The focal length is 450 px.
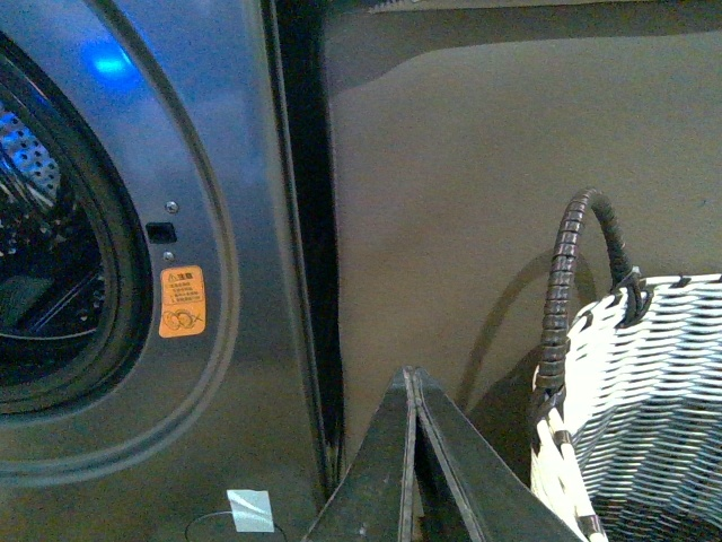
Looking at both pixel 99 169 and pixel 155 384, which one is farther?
pixel 155 384

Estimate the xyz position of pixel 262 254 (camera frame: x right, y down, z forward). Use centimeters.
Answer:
(-6.8, -1.5, 30.9)

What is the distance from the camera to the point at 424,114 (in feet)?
0.92

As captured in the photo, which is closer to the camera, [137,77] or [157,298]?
[137,77]

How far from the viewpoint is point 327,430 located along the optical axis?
1.351ft

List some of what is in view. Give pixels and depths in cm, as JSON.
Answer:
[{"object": "white wicker basket", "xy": [637, 385], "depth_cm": 36.0}, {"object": "plain brown wall", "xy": [474, 171], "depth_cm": 29.5}]

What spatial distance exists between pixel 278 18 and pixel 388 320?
0.22 meters

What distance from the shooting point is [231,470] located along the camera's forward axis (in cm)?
42.0

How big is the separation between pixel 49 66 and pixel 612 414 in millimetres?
470

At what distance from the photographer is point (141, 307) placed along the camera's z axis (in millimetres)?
346

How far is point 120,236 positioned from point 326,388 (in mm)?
204

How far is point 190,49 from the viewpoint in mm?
245

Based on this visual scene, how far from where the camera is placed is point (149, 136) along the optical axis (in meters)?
0.27

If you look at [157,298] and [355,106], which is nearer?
[355,106]

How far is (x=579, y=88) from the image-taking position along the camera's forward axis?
0.27m

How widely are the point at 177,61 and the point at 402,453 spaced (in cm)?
25.6

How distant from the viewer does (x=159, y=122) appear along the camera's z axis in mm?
268

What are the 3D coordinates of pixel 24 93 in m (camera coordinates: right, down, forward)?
(-0.203, -0.110, 0.268)
